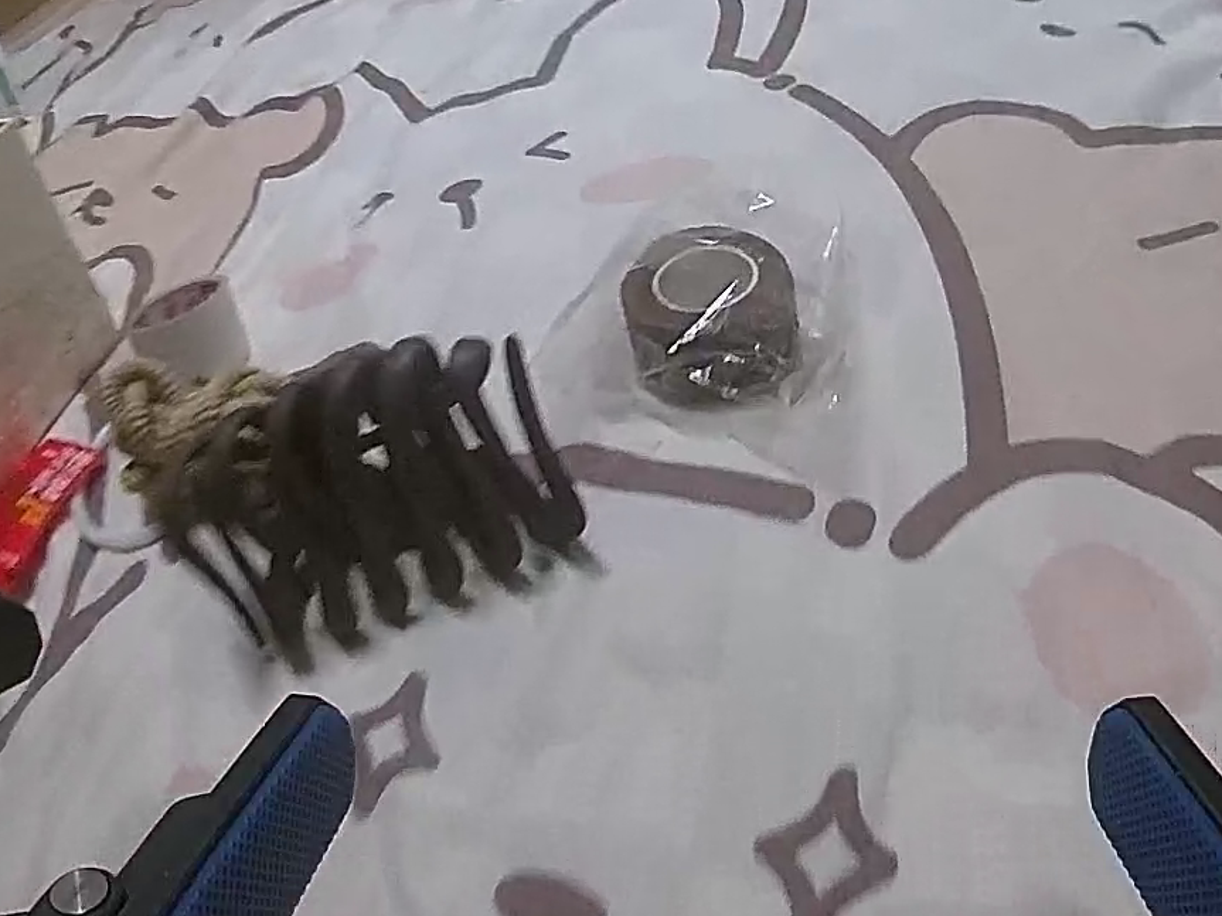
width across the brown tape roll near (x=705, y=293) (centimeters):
4
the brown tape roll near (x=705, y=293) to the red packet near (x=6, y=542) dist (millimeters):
263
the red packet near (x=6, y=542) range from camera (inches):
9
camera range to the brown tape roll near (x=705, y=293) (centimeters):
23
